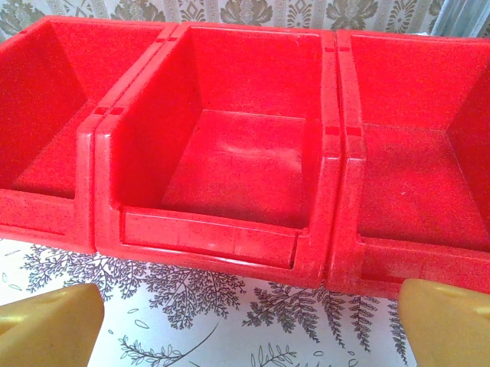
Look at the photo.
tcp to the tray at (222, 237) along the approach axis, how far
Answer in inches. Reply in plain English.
Measured along the approach axis, the fingertips are short of the tray at (222, 237) by 2.1 inches.
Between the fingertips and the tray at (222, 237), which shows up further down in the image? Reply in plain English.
In the image, the fingertips appear further down.
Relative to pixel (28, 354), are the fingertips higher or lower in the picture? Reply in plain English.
In the picture, the fingertips appear higher than pixel (28, 354).
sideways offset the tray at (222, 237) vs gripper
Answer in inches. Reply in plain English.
The lateral move that lines the hand up with the tray at (222, 237) is 0.5 inches to the left.
